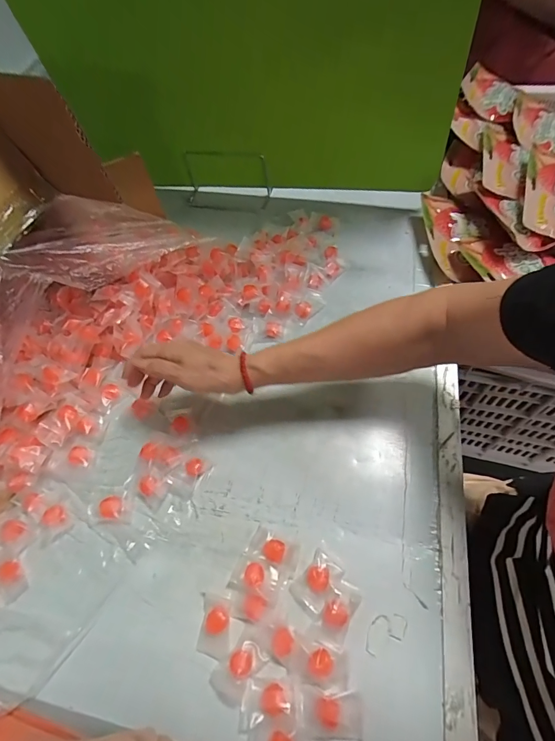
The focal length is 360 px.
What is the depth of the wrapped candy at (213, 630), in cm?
33.6
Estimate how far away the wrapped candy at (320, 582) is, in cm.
34.4
